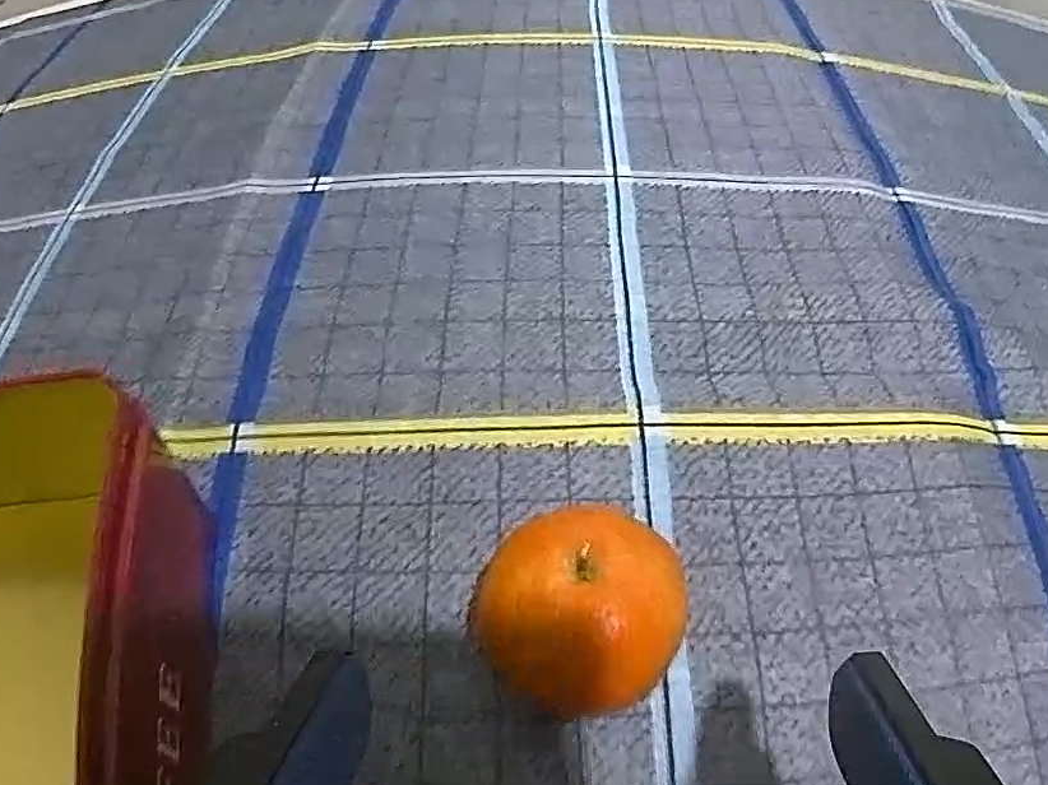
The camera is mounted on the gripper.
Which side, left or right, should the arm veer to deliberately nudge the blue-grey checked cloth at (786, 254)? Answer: right
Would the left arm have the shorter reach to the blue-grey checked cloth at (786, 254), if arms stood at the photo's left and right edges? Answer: no
